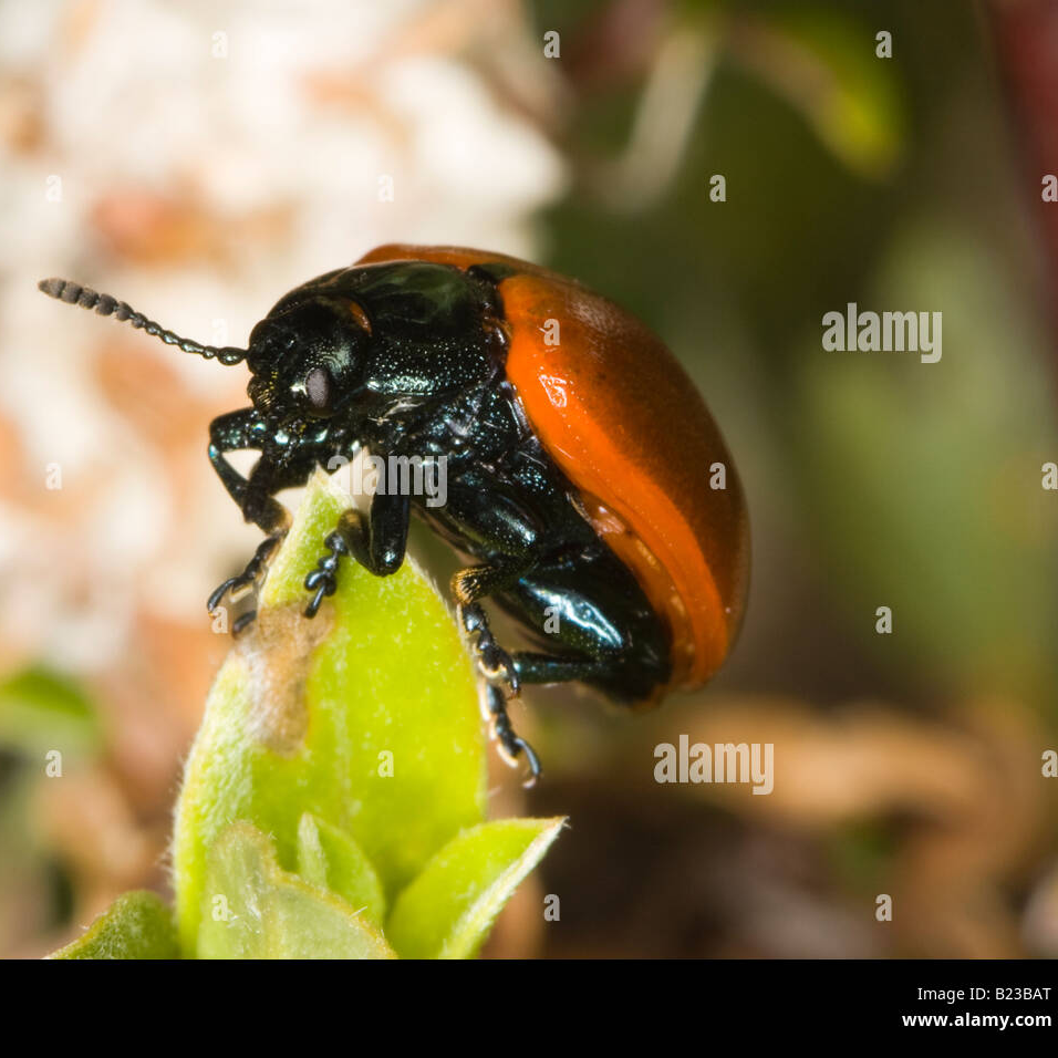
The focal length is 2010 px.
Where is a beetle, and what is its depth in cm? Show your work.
Location: (511, 453)
Opposite edges: (45, 279), (742, 613)
Apparent size = √((742 − 45)² + (613 − 279)²) = 773 px
True size ≈ 1.5 cm
Depth = focal length × true size / apparent size = 2010 × 1.5 / 773 = 3.9 cm
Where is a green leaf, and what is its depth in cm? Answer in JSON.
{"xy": [338, 722], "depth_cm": 3.0}
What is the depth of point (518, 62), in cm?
4.9
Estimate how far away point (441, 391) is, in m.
0.038
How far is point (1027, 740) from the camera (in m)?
0.049
